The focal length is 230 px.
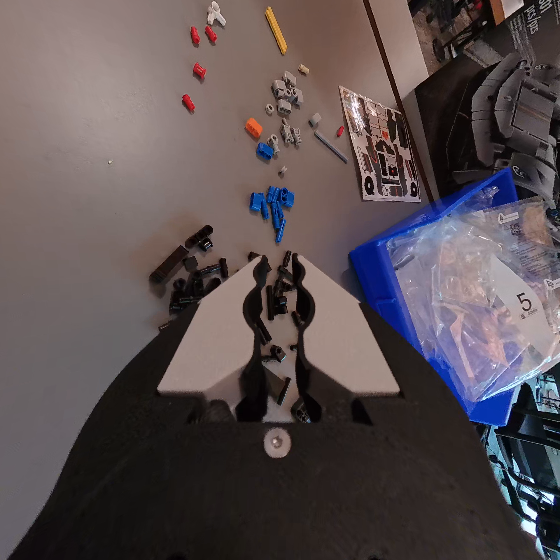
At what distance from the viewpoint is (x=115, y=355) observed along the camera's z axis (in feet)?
0.484

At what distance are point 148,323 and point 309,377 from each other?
0.131 metres

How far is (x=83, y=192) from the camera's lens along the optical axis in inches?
5.78

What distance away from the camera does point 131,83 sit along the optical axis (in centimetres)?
16.8

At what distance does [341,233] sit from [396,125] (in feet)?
0.798

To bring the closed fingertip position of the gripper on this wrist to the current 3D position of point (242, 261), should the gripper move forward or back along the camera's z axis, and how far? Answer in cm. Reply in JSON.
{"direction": "forward", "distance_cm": 5.1}

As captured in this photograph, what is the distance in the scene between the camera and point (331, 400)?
0.069 m

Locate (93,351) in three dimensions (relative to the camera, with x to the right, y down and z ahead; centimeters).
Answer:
(-11.2, 4.3, 14.2)

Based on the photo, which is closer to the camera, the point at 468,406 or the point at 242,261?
the point at 242,261

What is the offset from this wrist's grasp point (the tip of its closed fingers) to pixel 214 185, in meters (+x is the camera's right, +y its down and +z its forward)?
(-0.055, -0.064, 0.043)

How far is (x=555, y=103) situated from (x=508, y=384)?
1.222 feet

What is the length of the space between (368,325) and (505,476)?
3535mm

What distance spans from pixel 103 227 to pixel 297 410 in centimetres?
20.8

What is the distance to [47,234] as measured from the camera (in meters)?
0.135

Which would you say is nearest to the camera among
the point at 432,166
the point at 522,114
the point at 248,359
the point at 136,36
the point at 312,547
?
the point at 312,547

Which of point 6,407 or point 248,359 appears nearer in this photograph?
point 248,359

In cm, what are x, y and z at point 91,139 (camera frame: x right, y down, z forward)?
(-12.2, -9.1, 15.2)

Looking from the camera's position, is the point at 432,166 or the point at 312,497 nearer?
the point at 312,497

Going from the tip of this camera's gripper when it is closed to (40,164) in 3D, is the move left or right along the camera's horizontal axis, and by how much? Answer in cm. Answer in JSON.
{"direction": "left", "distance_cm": 14.0}

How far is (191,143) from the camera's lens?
0.618 feet

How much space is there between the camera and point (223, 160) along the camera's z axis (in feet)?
0.665

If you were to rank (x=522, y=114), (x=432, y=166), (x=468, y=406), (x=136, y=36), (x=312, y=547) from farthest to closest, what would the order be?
(x=432, y=166) > (x=522, y=114) > (x=468, y=406) > (x=136, y=36) > (x=312, y=547)

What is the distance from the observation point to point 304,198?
0.251 meters

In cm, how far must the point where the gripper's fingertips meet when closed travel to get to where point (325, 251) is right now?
12.0

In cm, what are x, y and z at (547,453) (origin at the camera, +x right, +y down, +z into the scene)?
(158.4, 102.7, 139.3)

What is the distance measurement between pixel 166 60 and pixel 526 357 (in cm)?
43.6

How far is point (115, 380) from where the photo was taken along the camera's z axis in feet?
0.215
